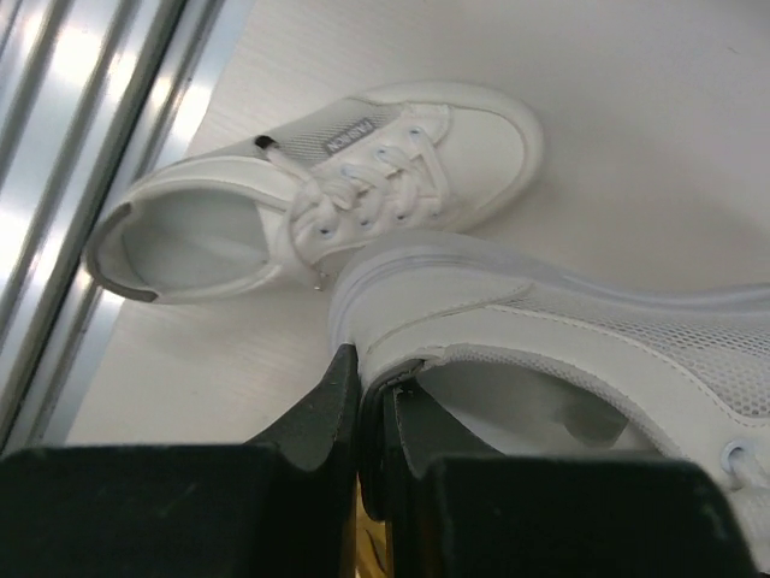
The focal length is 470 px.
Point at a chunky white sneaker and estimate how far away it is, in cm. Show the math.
Location: (424, 155)
Edges: (97, 282), (532, 115)
Size in pixels = √((532 − 97)² + (282 − 115)²) = 466 px
True size ≈ 22.1 cm
Depth = focal length × true size ÷ size in pixels = 470 × 22.1 ÷ 466 = 22.3 cm
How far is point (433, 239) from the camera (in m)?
0.161
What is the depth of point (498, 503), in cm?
3.2
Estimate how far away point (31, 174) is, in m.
0.260
